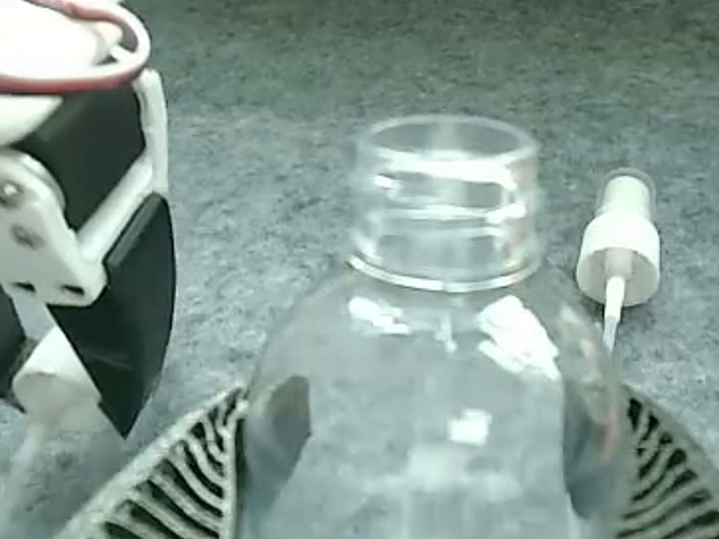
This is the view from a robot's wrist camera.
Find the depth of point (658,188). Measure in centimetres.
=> 28.5 centimetres
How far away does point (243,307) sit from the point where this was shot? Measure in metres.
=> 0.272 metres
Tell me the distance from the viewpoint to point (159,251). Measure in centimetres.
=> 19.2 centimetres
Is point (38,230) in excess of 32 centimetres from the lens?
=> no
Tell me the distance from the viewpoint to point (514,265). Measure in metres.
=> 0.101 metres
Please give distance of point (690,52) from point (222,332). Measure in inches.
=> 8.3 inches
